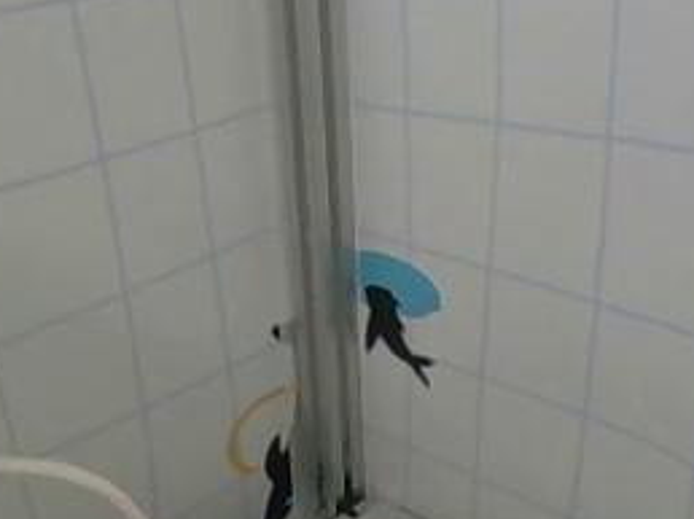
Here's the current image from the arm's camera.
Q1. Camera-to-surface at column 426, row 47 range (cm)?
A1. I'd estimate 63 cm.

Q2. What's the distance to the surface at column 68, row 496 from the camera position (cm)?
A2. It's roughly 63 cm from the lens.

Q3. Can you measure the surface at column 117, row 20 to the surface at column 601, row 272 (cm)?
A3. About 30 cm apart.

Q4. is the surface at column 170, row 412 further away than 200 cm from cam
A4. No.

Q5. is the surface at column 404, row 162 closer than 30 cm to the camera
A5. No.

